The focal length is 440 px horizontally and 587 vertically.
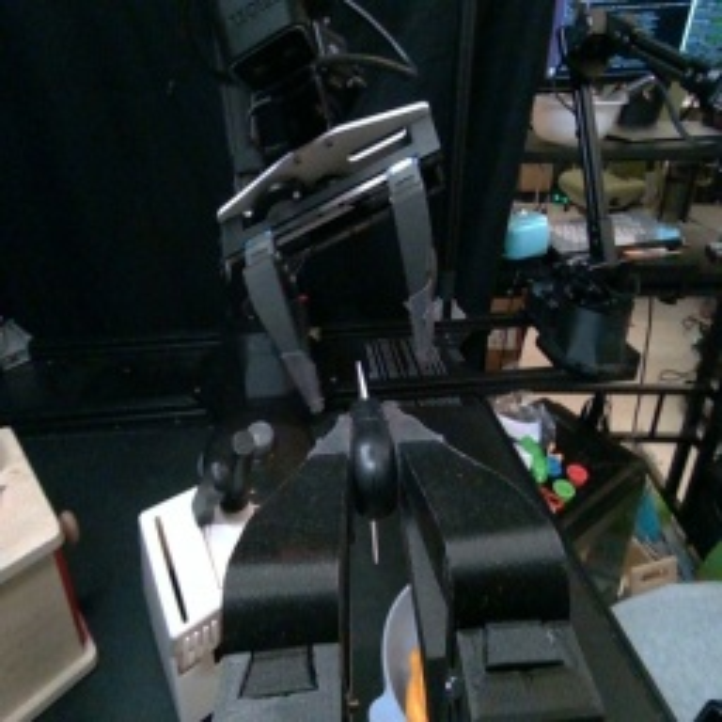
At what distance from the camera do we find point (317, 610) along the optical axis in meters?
0.070

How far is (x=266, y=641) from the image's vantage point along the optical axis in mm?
70

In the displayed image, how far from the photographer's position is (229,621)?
0.070 meters

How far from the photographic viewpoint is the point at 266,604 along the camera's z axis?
0.070 metres

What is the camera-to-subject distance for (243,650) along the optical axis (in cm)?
7.0

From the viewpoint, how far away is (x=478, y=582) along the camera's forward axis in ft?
0.232
